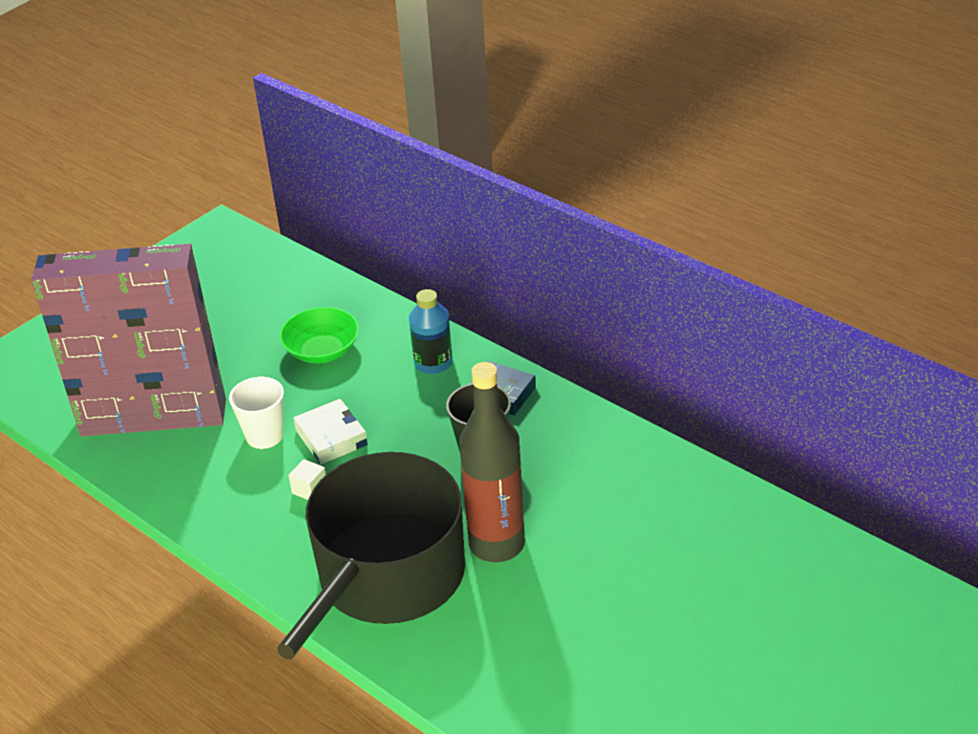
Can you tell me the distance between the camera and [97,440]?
2.20 m

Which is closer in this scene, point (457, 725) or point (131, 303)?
point (457, 725)

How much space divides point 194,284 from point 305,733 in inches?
36.98

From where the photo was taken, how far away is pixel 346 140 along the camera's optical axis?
2.53 metres

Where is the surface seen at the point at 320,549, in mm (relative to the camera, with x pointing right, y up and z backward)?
(-210, -227, -1865)

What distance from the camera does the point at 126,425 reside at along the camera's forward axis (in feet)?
7.23

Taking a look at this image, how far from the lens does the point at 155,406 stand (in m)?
2.18

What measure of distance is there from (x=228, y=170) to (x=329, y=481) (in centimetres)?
223.5

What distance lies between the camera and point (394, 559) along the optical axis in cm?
198.6

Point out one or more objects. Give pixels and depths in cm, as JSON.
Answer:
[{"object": "bowl", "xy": [319, 334], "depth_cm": 235.7}]

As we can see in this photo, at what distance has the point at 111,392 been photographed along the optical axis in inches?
85.06

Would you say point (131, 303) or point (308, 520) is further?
point (131, 303)

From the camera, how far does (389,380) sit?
2.27 meters

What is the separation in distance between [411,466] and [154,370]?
0.42 meters

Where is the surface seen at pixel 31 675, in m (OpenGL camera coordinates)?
(-0.842, -0.566, -2.754)

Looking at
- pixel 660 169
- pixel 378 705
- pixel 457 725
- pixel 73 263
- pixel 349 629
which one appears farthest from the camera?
pixel 660 169

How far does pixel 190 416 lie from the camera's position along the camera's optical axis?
2.20 m

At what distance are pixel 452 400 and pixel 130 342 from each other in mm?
460
